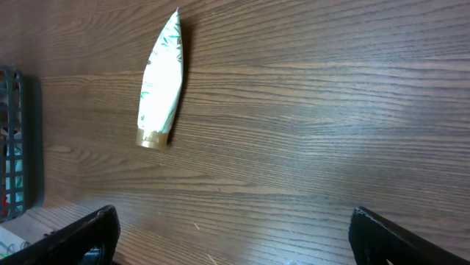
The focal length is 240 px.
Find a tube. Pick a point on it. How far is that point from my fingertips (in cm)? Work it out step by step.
Where the fingertips would meet: at (232, 219), depth: about 9.5 cm
Tube: at (162, 79), depth: about 35.9 cm
Forward = object depth - fingertip depth = 35.9 - 9.5 = 26.4 cm
Right of the fingertips: about -10.6 cm
Down from the fingertips: about -11.2 cm
Straight-line distance = sqrt(forward^2 + right^2 + down^2) = sqrt(26.4^2 + (-10.6)^2 + (-11.2)^2) = 30.6 cm
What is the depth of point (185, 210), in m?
0.383
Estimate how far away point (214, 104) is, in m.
0.360
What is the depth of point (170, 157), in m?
0.399
